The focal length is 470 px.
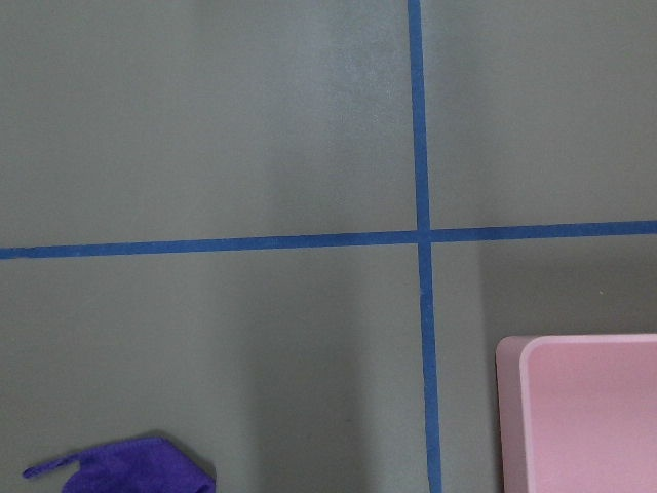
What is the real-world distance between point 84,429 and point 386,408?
249 mm

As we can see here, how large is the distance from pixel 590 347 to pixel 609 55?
0.734 ft

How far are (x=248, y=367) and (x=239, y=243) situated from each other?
9.9 centimetres

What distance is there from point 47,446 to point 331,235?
0.965ft

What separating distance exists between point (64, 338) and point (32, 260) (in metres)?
0.074

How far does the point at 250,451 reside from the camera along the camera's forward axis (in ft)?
1.222

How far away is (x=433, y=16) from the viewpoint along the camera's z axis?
38.6cm

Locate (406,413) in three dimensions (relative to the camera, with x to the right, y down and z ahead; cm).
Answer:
(5.8, 12.8, 36.0)

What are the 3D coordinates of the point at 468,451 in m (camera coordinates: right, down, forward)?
(0.103, 0.153, 0.352)

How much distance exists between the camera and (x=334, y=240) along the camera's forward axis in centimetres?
37.9

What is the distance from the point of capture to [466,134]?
374 millimetres

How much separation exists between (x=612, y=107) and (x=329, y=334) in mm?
279

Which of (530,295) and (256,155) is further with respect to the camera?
(256,155)

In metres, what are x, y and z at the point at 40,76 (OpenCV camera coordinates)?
(-0.260, -0.152, 0.425)

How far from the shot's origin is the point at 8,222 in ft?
1.365

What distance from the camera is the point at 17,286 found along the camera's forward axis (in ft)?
1.344

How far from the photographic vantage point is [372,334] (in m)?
0.369

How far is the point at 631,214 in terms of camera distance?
1.161 feet

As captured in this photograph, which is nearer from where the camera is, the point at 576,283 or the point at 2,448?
the point at 576,283

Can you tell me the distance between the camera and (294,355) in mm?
375
